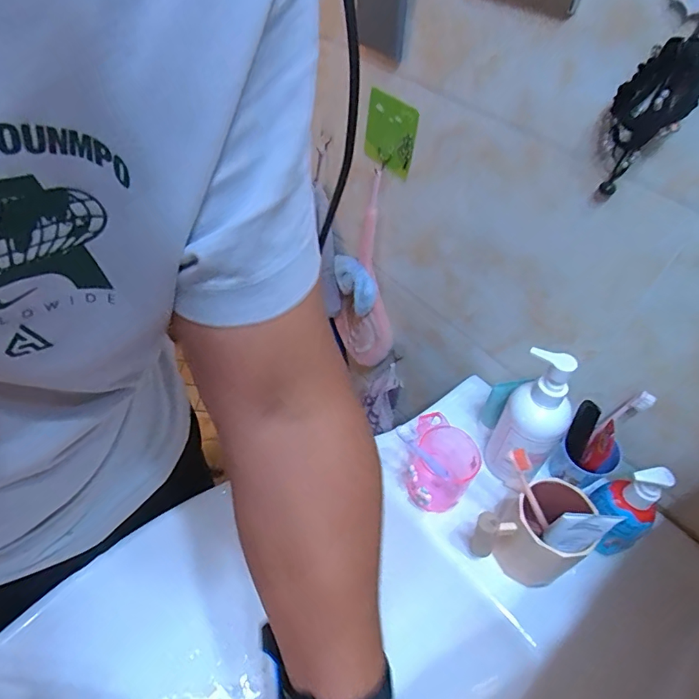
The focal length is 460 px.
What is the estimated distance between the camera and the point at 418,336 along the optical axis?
0.79 meters

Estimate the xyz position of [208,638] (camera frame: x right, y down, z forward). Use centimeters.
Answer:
(-16.7, 34.2, 54.6)

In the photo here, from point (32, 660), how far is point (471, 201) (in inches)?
27.14

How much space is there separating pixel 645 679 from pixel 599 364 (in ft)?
1.19

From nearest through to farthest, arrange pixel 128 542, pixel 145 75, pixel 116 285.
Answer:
1. pixel 145 75
2. pixel 116 285
3. pixel 128 542

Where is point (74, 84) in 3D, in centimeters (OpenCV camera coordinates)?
(-9.6, -9.3, 16.2)

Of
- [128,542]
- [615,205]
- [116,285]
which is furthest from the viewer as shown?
[128,542]

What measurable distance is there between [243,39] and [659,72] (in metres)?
0.36

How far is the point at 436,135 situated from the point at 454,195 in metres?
0.07

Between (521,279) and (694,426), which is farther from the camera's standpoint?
(521,279)

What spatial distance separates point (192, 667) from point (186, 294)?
51.4 cm

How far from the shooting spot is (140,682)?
0.51 m

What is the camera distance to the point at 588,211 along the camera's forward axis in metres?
0.48

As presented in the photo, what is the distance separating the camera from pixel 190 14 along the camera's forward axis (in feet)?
0.54

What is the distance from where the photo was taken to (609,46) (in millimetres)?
389

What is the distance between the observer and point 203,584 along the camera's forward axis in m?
0.55

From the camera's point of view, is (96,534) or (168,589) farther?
(168,589)

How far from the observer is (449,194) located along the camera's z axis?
1.940 ft

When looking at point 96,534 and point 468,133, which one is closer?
point 96,534

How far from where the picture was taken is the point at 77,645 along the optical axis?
1.599 feet

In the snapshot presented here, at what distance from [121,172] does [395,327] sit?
0.66 meters

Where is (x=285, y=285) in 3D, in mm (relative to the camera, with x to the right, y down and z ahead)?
(-32, -32, 233)

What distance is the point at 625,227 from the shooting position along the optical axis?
0.46m
